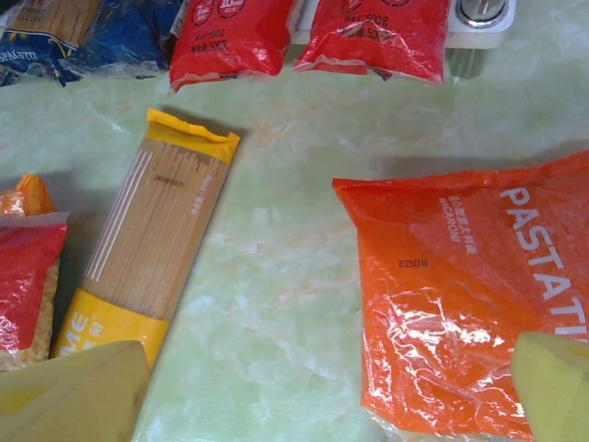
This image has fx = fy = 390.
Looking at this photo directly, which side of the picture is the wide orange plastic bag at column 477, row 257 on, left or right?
Right.
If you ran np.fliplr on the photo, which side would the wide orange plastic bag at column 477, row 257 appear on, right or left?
Left.
